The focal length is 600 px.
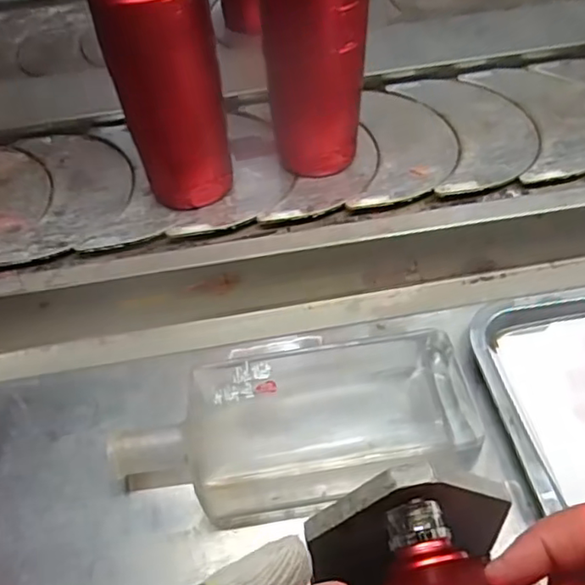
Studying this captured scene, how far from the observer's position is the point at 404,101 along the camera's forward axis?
2.020 feet

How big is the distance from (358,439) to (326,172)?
0.27m

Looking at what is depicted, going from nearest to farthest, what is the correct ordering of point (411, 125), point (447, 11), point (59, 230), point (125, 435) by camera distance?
point (125, 435) → point (59, 230) → point (411, 125) → point (447, 11)

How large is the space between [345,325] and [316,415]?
133mm

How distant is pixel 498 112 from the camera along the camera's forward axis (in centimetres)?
59.5

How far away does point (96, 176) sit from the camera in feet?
1.90

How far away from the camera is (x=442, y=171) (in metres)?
0.54

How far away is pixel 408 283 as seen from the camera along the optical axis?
52.5cm

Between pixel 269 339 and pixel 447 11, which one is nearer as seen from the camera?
pixel 269 339

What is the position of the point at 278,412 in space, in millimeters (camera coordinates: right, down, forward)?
(-9, 74, 374)

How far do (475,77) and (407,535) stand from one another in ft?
1.71

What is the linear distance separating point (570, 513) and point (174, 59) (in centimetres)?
38.1

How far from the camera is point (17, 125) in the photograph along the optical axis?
2.072 feet

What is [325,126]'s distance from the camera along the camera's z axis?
20.28 inches

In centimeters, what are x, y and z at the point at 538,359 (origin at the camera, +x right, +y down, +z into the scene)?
(17.3, 4.7, 42.5)

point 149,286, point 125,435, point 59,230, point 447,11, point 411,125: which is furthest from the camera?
point 447,11

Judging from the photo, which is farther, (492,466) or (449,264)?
(449,264)

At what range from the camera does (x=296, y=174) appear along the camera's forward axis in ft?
1.80

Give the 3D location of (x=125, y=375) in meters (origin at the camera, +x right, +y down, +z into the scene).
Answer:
(-0.130, 0.064, 0.469)

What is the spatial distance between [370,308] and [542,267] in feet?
0.53

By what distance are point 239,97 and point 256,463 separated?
17.15 inches

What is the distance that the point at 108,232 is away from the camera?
52.0cm
